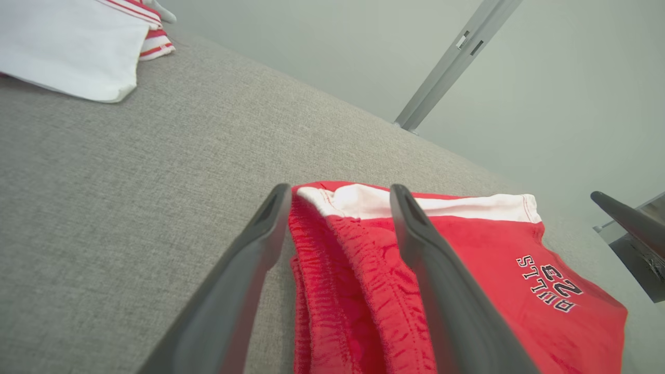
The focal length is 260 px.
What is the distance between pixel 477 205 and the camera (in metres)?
0.245

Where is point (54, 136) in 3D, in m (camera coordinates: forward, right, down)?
(0.138, -0.161, -0.023)

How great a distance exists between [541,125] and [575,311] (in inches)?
26.60

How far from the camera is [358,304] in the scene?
0.390ft

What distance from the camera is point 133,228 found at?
0.127m

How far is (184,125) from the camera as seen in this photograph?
0.607 ft

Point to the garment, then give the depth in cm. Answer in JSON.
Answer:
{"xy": [493, 244], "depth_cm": 23.4}

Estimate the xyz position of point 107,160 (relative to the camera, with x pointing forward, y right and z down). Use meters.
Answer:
(0.143, -0.131, -0.009)

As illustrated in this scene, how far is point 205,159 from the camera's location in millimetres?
174

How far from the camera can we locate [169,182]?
151 mm

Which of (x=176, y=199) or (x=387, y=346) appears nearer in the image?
(x=387, y=346)

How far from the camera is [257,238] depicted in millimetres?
76

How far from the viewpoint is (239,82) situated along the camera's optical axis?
25.8cm

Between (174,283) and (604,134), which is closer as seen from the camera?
(174,283)

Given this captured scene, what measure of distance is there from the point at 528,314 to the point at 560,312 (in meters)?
0.031

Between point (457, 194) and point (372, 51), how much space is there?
0.418 m

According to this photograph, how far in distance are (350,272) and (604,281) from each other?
43.5 cm

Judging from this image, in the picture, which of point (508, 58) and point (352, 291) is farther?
point (508, 58)
